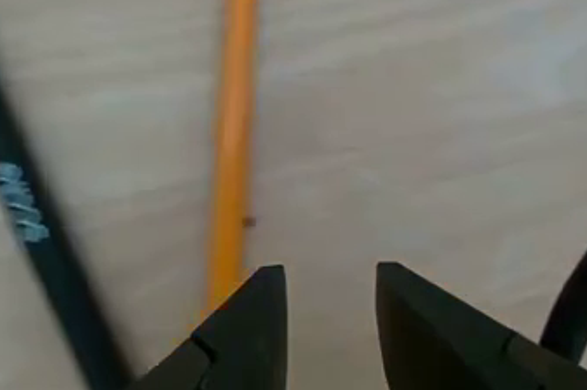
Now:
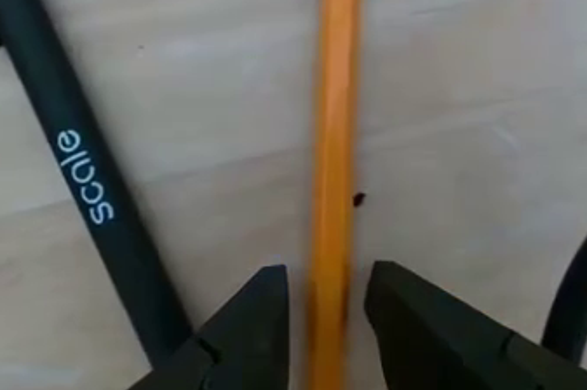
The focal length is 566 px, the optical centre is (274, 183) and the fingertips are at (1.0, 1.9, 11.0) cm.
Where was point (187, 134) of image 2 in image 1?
[104, 169]
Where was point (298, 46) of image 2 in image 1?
[198, 98]
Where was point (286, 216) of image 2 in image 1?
[187, 237]
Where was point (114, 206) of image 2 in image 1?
[48, 227]
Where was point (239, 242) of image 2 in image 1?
[148, 260]
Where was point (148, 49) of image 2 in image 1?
[72, 97]
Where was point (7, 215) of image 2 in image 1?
out of view
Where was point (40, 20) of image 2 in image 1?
out of view
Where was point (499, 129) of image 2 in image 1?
[362, 168]
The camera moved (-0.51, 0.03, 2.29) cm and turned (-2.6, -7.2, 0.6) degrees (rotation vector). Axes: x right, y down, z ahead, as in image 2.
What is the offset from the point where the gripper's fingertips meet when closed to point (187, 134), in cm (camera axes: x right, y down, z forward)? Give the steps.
Same point in image 1: (104, 169)
Lens distortion: small
Corrected for the turn = (104, 169) rotated by (2.6, 7.2, -0.6) degrees = (179, 145)
Parallax in y = 145 − 134 = 11 px
Pixels from centre = 145 − 183 = -38 px
Depth = (focal length × move down − pixels from centre × move ahead) / parallax = (566 × 0.03 − (-38) × 2.29) / 11 = (16.98 − (-87.02)) / 11 = 104 / 11 = 9.5 cm
Right of the camera = (x − centre x) × depth / focal length = (187 − 274) × 9.5 / 566 = -1.5 cm
Down from the camera = (y − centre y) × depth / focal length = (134 − 183) × 9.5 / 566 = -0.8 cm
Offset = (right, down, depth) − fingertips = (-1.5, -0.8, 9.5) − (1.0, 1.9, 11.0) = (-2.5, -2.7, -1.5) cm
Between the fingers? no
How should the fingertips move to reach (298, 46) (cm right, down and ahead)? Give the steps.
Same point in image 1: (198, 98)
Lens distortion: small
Corrected for the turn = (198, 98) rotated by (2.6, 7.2, -0.6) degrees = (268, 73)
Parallax in x = 268 − 298 = -30 px
Pixels from centre = 268 − 274 = -6 px
Depth = (focal length × move right − pixels from centre × move ahead) / parallax = (566 × (-0.51) − (-6) × 2.29) / (-30) = (-288.66 − (-13.74)) / (-30) = -274.92 / (-30) = 9.2 cm
Right of the camera = (x − centre x) × depth / focal length = (298 − 274) × 9.2 / 566 = 0.4 cm
Down from the camera = (y − centre y) × depth / focal length = (46 − 183) × 9.2 / 566 = -2.2 cm
Offset = (right, down, depth) − fingertips = (0.4, -2.2, 9.2) − (1.0, 1.9, 11.0) = (-0.6, -4.1, -1.8) cm
Between the fingers? no
